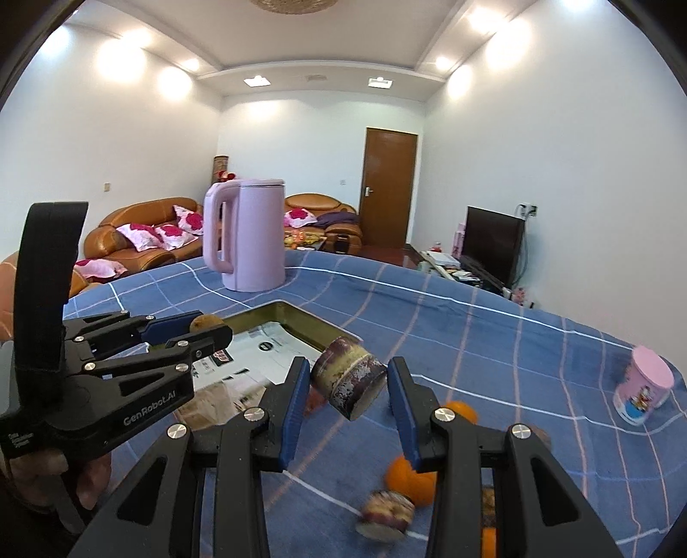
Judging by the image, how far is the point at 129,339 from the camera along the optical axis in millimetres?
138

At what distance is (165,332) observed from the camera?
160 millimetres

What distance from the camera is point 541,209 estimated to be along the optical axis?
1.23 meters

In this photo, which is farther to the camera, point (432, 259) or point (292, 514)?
point (432, 259)

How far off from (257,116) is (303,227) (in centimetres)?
238.7

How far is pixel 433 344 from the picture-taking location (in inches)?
14.30

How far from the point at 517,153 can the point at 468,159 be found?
88.7cm

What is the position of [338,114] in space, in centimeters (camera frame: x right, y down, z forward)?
(-13.7, -299.3, 362.6)

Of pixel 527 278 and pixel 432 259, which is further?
pixel 432 259

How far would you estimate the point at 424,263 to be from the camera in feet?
8.14

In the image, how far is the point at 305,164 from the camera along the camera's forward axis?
12.863 ft

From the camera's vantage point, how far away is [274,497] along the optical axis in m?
0.15

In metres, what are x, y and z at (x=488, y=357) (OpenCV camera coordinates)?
(0.207, 0.090, 0.339)

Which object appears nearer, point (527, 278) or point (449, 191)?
point (527, 278)

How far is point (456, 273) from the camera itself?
1.85m

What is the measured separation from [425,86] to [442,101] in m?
0.47

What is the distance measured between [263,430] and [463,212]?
2.78 m
